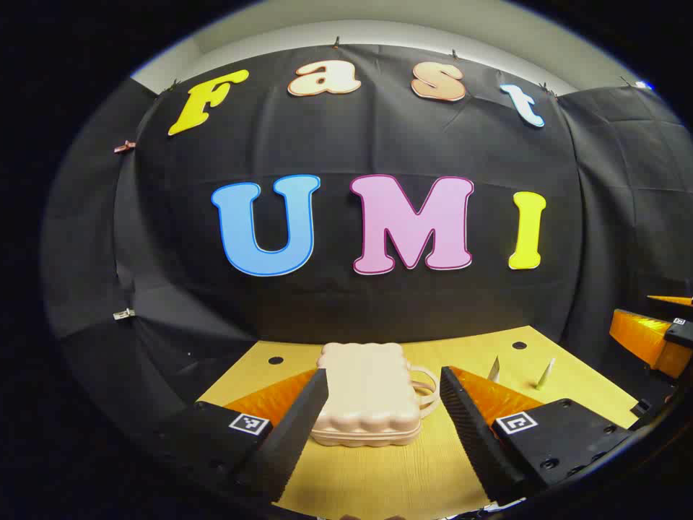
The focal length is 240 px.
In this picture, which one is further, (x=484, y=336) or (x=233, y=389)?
(x=484, y=336)

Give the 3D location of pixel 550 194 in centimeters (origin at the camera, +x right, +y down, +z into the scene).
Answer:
(68.8, -26.9, 53.4)

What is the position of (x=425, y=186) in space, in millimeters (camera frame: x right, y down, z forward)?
(212, -233, 582)

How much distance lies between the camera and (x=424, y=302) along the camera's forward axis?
669 millimetres

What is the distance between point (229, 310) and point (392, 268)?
1.893ft

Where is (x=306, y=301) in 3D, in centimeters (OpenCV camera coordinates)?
(-12.6, 14.4, 69.6)

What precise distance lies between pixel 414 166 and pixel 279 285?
21.95 inches

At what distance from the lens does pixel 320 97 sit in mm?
545

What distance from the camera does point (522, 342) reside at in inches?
23.61

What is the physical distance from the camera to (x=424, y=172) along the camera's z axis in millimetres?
576

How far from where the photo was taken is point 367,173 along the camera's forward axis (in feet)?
1.930

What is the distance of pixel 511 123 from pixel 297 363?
1182 mm

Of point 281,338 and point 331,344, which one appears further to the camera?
point 281,338

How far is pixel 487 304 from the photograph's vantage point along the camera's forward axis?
643mm

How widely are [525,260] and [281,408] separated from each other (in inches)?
31.36

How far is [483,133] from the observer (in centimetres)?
53.5

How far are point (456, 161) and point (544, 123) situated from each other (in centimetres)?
52.1

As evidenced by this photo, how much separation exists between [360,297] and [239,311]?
42.6 centimetres

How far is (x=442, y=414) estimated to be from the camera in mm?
388

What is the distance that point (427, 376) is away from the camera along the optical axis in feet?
1.796
